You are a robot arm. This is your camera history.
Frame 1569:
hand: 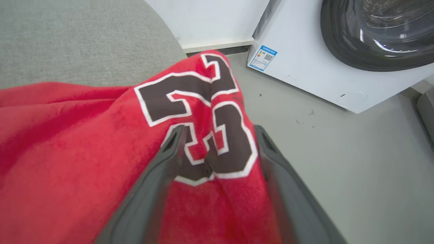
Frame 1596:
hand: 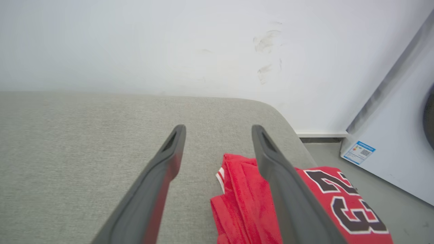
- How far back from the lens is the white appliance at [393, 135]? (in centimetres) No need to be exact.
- 66 cm
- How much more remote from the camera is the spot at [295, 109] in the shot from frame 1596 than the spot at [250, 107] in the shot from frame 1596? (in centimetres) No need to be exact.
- 28 cm
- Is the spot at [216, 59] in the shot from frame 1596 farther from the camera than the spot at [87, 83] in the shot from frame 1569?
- yep
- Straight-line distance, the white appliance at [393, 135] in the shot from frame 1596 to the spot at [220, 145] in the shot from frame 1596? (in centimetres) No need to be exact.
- 83 cm
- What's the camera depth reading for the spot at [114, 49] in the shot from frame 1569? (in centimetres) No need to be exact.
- 17 cm
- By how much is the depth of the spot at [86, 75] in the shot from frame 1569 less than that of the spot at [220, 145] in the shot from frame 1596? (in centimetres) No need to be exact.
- 15 cm
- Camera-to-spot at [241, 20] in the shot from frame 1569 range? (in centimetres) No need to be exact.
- 66 cm
